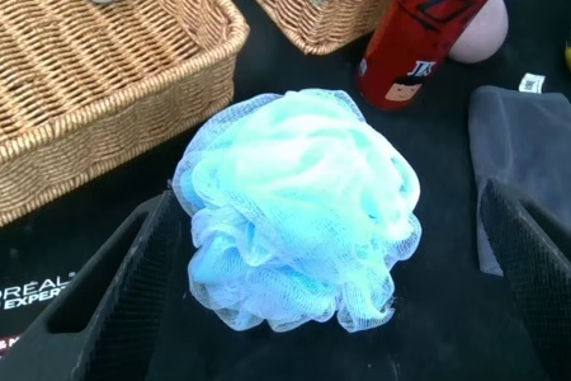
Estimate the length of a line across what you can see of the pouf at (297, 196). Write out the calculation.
Real size ≈ 12.9 cm
Edge pixels: (297, 92), (297, 327)
Apparent size = 327 - 92 = 235 px
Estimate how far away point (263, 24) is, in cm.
36.0
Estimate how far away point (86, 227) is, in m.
0.261
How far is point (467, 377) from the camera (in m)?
0.281
